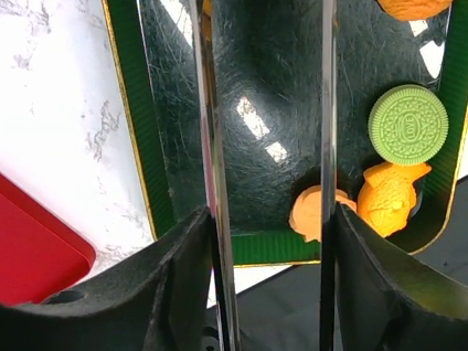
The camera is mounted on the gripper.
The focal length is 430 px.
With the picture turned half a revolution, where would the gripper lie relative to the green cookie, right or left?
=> right
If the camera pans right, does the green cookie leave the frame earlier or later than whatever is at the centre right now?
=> later
